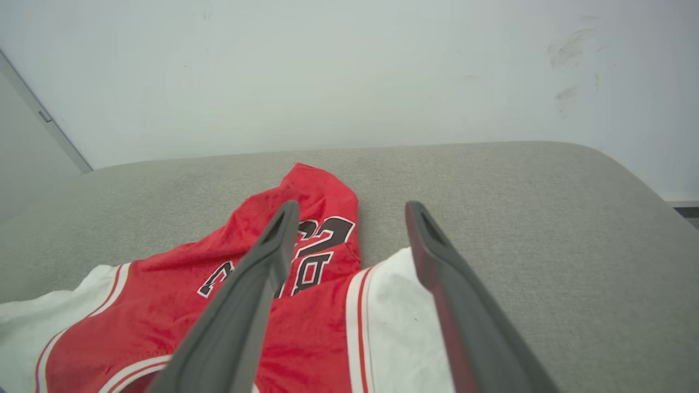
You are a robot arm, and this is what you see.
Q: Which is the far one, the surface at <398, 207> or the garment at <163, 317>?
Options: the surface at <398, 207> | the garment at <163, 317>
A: the surface at <398, 207>
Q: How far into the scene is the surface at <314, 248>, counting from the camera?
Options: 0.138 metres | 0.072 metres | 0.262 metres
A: 0.262 metres
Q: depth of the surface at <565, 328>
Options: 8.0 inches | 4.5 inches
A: 8.0 inches
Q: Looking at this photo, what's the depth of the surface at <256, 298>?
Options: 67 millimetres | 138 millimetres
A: 67 millimetres
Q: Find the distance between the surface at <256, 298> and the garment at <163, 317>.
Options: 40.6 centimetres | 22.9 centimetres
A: 22.9 centimetres
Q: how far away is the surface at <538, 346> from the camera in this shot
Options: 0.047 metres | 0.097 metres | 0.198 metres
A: 0.198 metres
